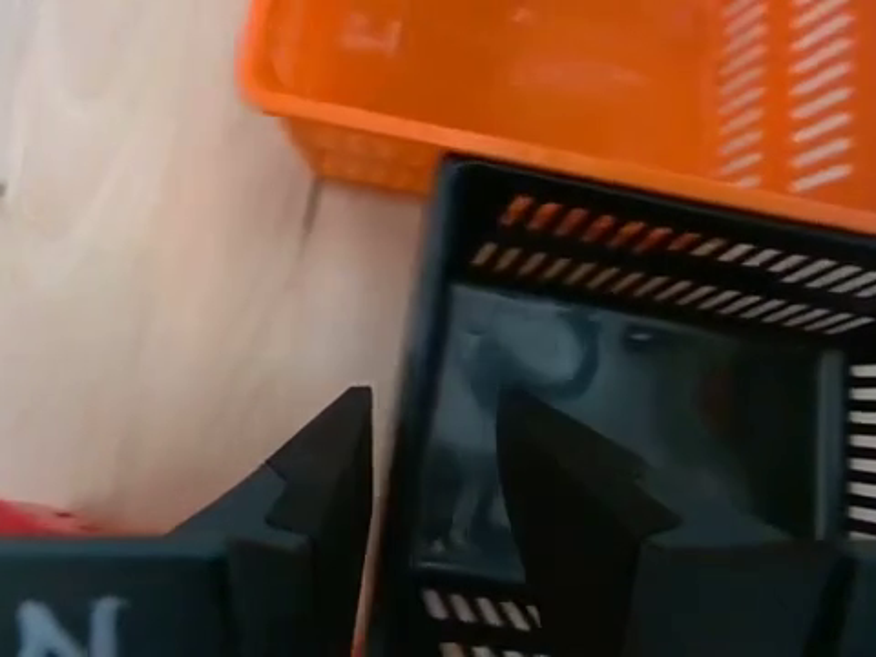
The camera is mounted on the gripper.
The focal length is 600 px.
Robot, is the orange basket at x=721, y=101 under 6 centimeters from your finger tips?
no
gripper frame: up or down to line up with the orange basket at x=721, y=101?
up
